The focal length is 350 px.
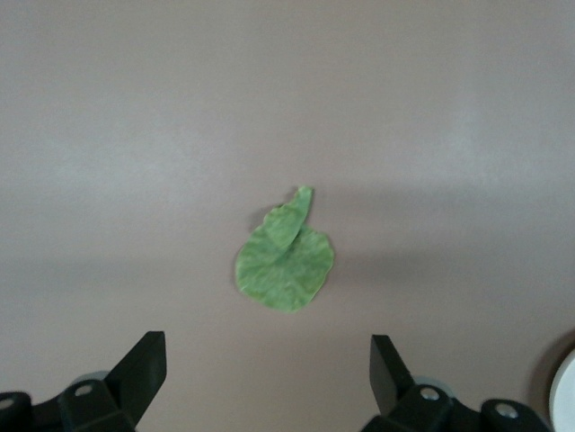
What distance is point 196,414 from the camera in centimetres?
42.7

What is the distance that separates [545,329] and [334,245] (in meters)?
0.293

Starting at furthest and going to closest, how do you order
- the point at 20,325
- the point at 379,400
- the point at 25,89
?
the point at 20,325
the point at 25,89
the point at 379,400

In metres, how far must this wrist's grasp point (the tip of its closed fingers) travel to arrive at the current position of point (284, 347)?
0.275

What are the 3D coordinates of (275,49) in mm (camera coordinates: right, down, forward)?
(-17, -189, 385)

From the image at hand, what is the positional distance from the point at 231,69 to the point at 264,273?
0.232 metres

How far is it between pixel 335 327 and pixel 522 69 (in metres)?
0.372

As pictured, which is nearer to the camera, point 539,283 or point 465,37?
point 465,37

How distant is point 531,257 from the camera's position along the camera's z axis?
42.5cm

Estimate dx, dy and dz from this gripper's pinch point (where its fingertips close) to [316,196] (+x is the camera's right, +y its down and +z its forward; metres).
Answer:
(0.041, -0.089, 0.240)

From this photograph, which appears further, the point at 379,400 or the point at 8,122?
the point at 8,122

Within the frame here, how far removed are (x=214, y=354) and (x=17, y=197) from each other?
11.31 inches

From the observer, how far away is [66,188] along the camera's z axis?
39.0 centimetres

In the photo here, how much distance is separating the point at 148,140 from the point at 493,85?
1.313ft

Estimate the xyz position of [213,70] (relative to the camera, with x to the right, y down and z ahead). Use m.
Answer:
(-0.085, -0.165, 0.384)

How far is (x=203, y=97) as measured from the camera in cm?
38.7

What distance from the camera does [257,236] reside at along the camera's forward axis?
15.78 inches

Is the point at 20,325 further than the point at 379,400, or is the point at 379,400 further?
the point at 20,325

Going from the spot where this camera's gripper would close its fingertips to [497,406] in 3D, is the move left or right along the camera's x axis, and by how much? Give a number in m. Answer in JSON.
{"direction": "right", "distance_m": 0.069}

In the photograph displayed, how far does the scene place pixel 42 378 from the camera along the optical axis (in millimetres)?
413

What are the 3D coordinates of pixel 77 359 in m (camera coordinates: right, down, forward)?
(-0.254, 0.167, 0.413)

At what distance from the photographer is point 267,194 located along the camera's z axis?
0.402 metres

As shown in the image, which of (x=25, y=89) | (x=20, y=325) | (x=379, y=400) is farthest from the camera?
(x=20, y=325)

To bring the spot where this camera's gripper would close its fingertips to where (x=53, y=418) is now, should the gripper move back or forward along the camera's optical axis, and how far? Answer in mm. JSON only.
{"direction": "back", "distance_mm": 62}

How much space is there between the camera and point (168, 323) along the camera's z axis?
0.413 metres

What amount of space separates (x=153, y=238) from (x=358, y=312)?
25.8 centimetres

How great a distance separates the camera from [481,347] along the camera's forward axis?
0.435m
